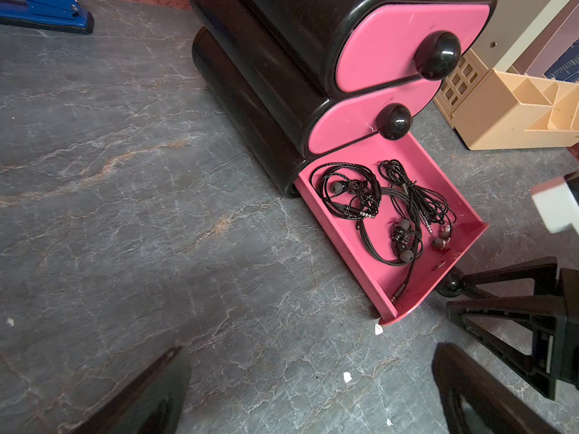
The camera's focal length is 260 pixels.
What's the spatial distance between the spot at (482, 53) and the drawer located at (434, 174), in inches? 9.1
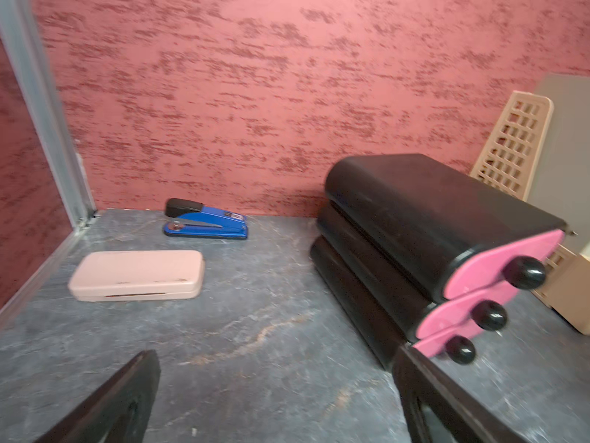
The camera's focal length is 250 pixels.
What's the spatial distance between the spot at (9, 333) and the drawer located at (423, 230), in inches? 18.6
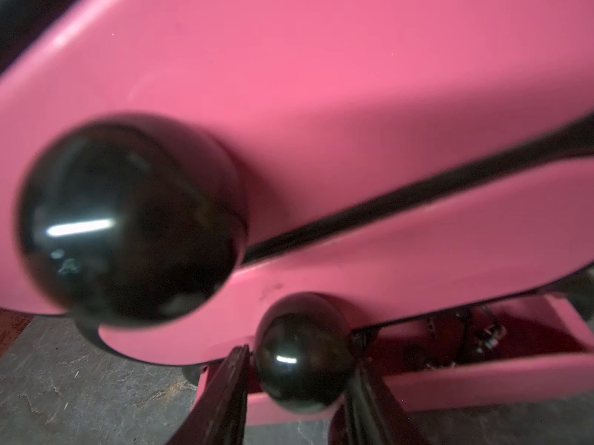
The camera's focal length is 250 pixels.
What's the spatial distance between the spot at (278, 65) and the spot at (62, 395), in inches? 15.0
